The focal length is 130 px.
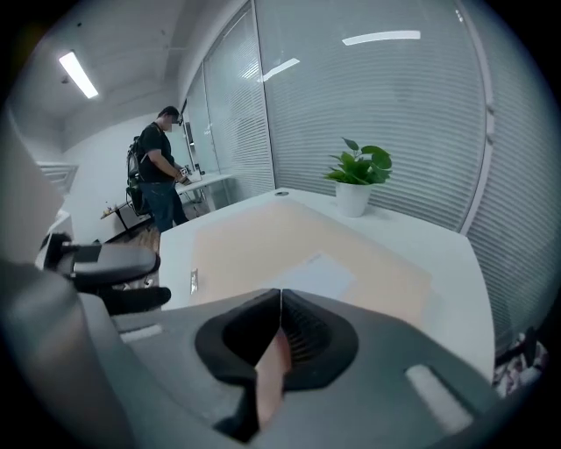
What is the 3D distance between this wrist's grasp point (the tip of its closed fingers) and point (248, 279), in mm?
120

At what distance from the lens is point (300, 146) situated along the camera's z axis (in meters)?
0.67

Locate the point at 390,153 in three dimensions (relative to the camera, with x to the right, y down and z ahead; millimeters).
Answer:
(424, -274, 395)

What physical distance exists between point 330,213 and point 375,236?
14.7 centimetres

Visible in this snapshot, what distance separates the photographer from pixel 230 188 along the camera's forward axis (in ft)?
5.18

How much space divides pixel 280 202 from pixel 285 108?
22.85 inches

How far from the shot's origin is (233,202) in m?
1.69

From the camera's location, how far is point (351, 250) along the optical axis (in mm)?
242

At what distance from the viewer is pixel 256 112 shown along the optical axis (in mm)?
759

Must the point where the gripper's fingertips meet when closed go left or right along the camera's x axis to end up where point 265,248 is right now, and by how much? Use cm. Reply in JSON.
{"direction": "left", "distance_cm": 2.8}

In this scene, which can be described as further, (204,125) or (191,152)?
(191,152)

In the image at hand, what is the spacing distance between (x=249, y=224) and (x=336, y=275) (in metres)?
0.26

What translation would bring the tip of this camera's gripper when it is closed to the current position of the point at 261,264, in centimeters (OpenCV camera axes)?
(-3.0, 2.1, 13.0)

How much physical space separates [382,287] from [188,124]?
4022 mm

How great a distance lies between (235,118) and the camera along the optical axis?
3.081 feet

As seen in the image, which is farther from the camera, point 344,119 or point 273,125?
point 273,125

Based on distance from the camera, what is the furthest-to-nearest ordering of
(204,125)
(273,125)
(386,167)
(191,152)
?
(191,152) > (204,125) > (273,125) > (386,167)

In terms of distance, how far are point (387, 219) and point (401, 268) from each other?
18.9 centimetres

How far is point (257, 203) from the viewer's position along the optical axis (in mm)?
513

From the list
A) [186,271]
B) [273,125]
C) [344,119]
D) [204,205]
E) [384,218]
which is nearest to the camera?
[186,271]

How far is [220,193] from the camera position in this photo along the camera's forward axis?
1898 millimetres

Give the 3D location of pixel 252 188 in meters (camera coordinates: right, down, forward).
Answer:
(-0.278, -0.339, 1.205)

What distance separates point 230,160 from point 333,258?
1427 millimetres

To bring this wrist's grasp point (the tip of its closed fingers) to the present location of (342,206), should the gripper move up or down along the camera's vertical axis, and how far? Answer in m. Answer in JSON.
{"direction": "up", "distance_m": 0.103}

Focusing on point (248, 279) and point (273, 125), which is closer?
point (248, 279)

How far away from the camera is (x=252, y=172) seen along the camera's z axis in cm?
109.9

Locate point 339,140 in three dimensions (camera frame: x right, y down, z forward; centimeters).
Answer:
(26.3, -37.8, 51.5)
